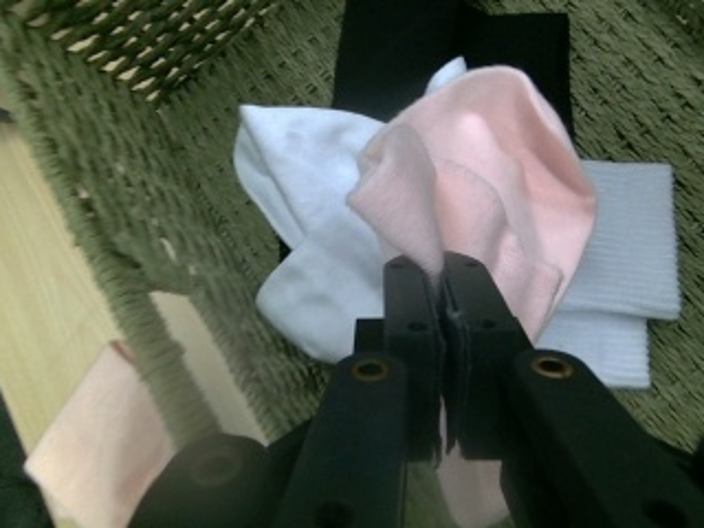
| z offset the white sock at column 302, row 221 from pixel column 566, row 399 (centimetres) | 17 |
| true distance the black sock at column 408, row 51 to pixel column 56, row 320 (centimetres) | 26 |
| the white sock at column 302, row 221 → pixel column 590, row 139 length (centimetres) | 14 |
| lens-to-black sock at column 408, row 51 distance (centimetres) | 23 |
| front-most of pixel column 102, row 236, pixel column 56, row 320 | pixel column 102, row 236 |
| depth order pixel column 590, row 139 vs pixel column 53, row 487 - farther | pixel column 53, row 487 |
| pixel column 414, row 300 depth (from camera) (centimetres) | 9 |
